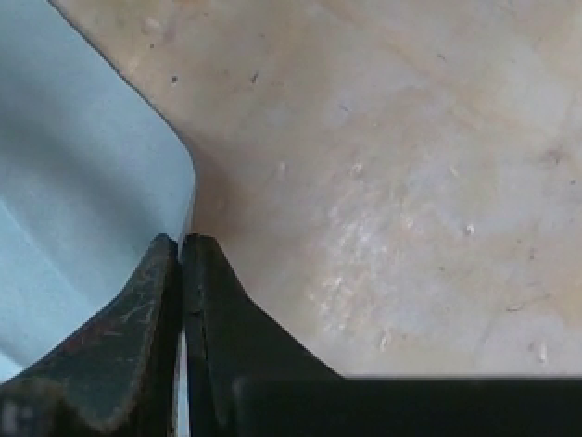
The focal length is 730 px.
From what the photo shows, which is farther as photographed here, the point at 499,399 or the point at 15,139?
the point at 15,139

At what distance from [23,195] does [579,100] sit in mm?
119

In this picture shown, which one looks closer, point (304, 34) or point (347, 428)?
point (347, 428)

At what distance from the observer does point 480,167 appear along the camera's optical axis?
15.9cm

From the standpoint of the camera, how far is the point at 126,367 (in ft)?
0.268

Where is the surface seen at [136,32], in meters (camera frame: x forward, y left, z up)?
(0.145, 0.032, 0.039)

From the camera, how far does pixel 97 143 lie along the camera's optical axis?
15.0cm

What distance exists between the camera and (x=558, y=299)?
6.58 inches

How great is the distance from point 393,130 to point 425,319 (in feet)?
0.138

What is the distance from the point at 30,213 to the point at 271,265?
0.053m

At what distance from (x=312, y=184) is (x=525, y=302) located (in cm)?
5.4

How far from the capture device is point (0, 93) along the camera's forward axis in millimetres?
145

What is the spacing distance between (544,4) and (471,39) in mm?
16

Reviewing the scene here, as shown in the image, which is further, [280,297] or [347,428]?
[280,297]

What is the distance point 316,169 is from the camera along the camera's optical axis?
0.510 feet

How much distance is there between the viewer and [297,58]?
0.150 meters

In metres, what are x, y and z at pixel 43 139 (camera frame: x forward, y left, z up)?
(0.148, 0.052, 0.017)

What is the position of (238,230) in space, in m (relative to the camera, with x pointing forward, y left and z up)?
(0.157, 0.012, -0.002)

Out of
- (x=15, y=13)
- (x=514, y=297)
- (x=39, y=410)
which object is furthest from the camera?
(x=514, y=297)

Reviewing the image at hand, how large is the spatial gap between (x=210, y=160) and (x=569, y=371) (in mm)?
92

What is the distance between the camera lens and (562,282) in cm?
16.6

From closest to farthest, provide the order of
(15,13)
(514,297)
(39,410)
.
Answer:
(39,410) < (15,13) < (514,297)

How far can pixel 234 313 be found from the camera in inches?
3.98
